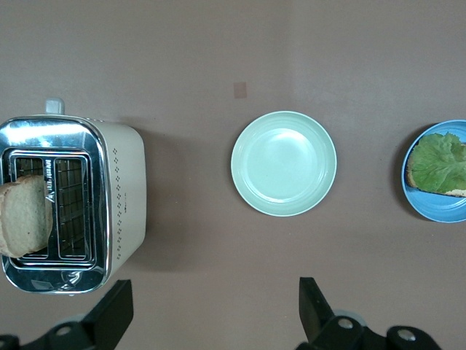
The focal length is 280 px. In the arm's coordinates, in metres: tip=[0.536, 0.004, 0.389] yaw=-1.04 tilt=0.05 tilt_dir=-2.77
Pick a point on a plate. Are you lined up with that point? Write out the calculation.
Plate: at (284, 156)
Spot straight below the gripper: (231, 182)
Gap right in the image ≈ 0.102 m
Gap up in the image ≈ 0.051 m
Image right, in the arm's axes = (cos(yaw), sin(yaw)) = (cos(-1.04), sin(-1.04)) = (0.506, -0.862)
Image up, in the arm's axes = (-sin(yaw), cos(yaw)) = (0.862, 0.506)
Move = gap right × image right + gap up × image up = 0.102 × (0.506, -0.862) + 0.051 × (0.862, 0.506) = (0.096, -0.062) m
New position = tip + move = (0.536, 0.004) + (0.096, -0.062) = (0.632, -0.058) m
Distance to move = √(0.096² + (-0.062)²) = 0.114 m
Lined up (within 0.02 m)? 0.114 ≥ 0.02, so no
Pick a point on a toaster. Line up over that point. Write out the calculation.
Toaster: at (89, 160)
Spot straight below the gripper: (231, 182)
Gap right in the image ≈ -0.184 m
Gap up in the image ≈ 0.059 m
Image right, in the arm's axes = (cos(yaw), sin(yaw)) = (cos(-1.04), sin(-1.04)) = (0.506, -0.862)
Image up, in the arm's axes = (-sin(yaw), cos(yaw)) = (0.862, 0.506)
Move = gap right × image right + gap up × image up = -0.184 × (0.506, -0.862) + 0.059 × (0.862, 0.506) = (-0.042, 0.188) m
New position = tip + move = (0.536, 0.004) + (-0.042, 0.188) = (0.494, 0.192) m
Distance to move = √((-0.042)² + 0.188²) = 0.193 m
Already lined up (within 0.02 m)? 0.193 ≥ 0.02, so no
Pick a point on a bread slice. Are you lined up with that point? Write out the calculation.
Bread slice: at (26, 219)
Spot straight below the gripper: (231, 182)
Gap right in the image ≈ -0.266 m
Gap up in the image ≈ -0.014 m
Image right, in the arm's axes = (cos(yaw), sin(yaw)) = (cos(-1.04), sin(-1.04)) = (0.506, -0.862)
Image up, in the arm's axes = (-sin(yaw), cos(yaw)) = (0.862, 0.506)
Move = gap right × image right + gap up × image up = -0.266 × (0.506, -0.862) + (-0.014) × (0.862, 0.506) = (-0.147, 0.222) m
New position = tip + move = (0.536, 0.004) + (-0.147, 0.222) = (0.389, 0.226) m
Distance to move = √((-0.147)² + 0.222²) = 0.266 m
Lined up (within 0.02 m)? 0.266 ≥ 0.02, so no
